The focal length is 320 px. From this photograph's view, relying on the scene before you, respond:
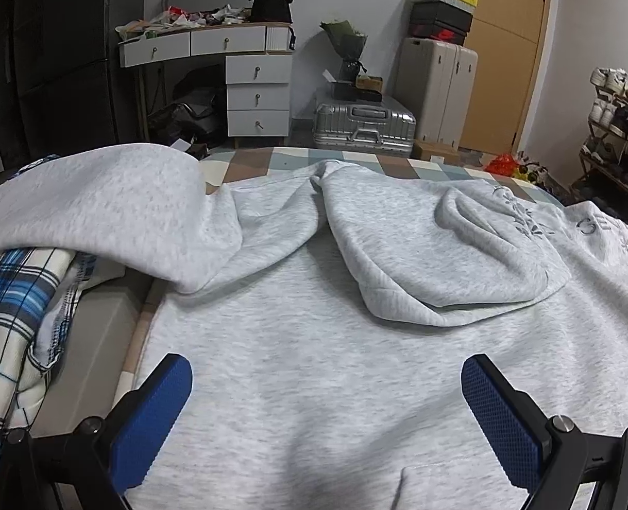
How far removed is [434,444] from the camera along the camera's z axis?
0.145m

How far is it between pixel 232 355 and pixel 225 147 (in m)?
1.697

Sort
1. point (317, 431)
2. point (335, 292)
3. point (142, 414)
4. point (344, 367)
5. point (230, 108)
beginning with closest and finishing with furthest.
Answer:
point (142, 414)
point (317, 431)
point (344, 367)
point (335, 292)
point (230, 108)

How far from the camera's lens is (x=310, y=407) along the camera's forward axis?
0.625 feet

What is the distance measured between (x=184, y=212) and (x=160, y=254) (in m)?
0.077

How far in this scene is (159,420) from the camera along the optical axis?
0.080 m

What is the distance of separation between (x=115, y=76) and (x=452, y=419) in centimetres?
198.3

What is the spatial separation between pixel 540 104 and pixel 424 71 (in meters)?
1.179

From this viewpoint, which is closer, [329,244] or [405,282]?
[405,282]

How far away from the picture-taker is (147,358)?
18.4 centimetres

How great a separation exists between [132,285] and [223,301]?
7.8 cm

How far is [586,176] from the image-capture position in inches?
49.96

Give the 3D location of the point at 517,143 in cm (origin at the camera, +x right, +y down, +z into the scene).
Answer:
(158.1, -90.1, 201.2)

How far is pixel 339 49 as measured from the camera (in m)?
1.558

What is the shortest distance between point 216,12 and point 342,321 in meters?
1.843

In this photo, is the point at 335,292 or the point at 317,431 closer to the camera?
the point at 317,431

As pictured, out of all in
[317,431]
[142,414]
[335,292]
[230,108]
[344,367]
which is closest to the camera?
[142,414]

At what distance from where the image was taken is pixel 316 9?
1.517m

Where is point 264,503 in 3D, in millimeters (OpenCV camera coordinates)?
(-30, 136, 134)

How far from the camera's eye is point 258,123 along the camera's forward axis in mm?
1591

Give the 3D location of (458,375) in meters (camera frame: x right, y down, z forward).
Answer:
(0.111, 0.093, 0.215)

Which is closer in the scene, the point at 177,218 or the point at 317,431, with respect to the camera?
the point at 317,431

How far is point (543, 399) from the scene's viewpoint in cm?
17.3
